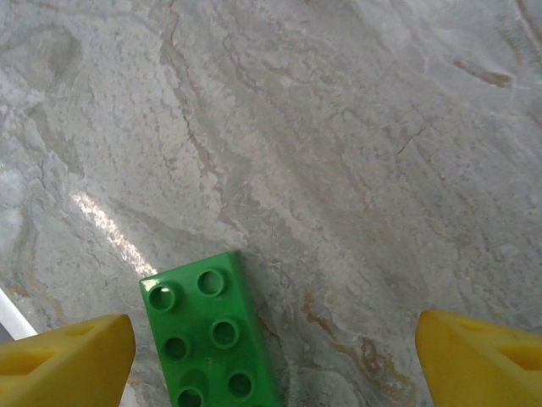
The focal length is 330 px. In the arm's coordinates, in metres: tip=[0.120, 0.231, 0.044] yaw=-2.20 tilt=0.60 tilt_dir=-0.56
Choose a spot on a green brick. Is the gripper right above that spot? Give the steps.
Green brick: at (212, 340)
Going straight down, the gripper lands at: (279, 311)
Offset right in the picture ≈ -0.020 m
Offset up in the picture ≈ -0.005 m
Picture right, in the arm's axes = (cos(yaw), sin(yaw)) = (cos(-2.20), sin(-2.20)) = (-0.589, -0.808)
Picture up, in the arm's axes = (-sin(yaw), cos(yaw)) = (0.808, -0.589)
Move = offset right × picture right + offset up × picture up = -0.020 × (-0.589, -0.808) + (-0.005) × (0.808, -0.589) = (0.008, 0.019) m
Goal = tip + move = (0.120, 0.231) + (0.008, 0.019) = (0.128, 0.250) m
Distance to move = √(0.008² + 0.019²) = 0.021 m
Lined up (within 0.02 m)? 0.021 ≥ 0.02, so no
